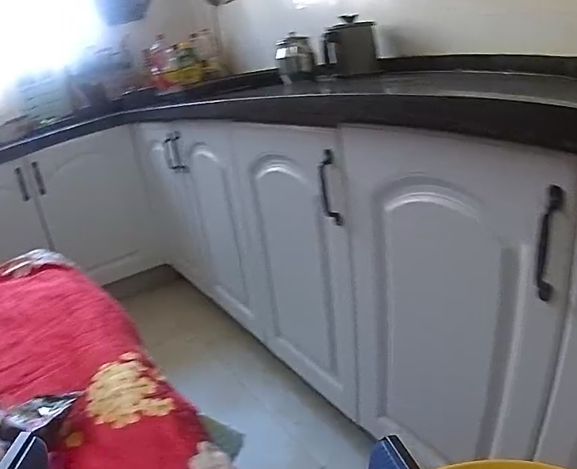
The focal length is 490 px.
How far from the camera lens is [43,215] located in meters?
1.582

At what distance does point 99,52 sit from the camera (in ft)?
6.633

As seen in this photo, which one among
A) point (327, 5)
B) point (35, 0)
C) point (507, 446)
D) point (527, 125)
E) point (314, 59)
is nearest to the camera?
point (527, 125)

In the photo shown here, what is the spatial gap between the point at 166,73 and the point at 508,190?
1.691 meters

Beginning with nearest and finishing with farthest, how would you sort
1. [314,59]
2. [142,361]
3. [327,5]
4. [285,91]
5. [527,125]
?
[142,361], [527,125], [285,91], [314,59], [327,5]

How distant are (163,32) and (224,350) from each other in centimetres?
158.5

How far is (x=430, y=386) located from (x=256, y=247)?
545mm

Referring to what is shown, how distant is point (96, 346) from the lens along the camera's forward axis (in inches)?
15.95

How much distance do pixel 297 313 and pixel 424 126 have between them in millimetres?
576

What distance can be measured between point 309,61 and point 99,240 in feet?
3.328

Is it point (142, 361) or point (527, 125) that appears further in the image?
point (527, 125)

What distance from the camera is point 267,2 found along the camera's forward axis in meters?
1.693

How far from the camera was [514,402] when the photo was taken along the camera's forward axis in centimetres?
54.3

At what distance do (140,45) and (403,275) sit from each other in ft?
6.293

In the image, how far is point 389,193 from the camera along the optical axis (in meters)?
0.669

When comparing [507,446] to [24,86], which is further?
[24,86]

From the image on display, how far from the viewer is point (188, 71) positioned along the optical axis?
6.402ft

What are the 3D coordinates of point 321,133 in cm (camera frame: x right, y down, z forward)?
(5.4, -16.1, 76.0)

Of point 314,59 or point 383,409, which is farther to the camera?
point 314,59

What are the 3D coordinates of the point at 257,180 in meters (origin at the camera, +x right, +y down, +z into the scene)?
(-0.063, -0.112, 1.003)

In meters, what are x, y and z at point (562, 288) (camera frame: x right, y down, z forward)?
(0.292, 0.043, 0.453)

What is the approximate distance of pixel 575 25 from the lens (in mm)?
801

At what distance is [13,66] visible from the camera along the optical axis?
1.864 meters
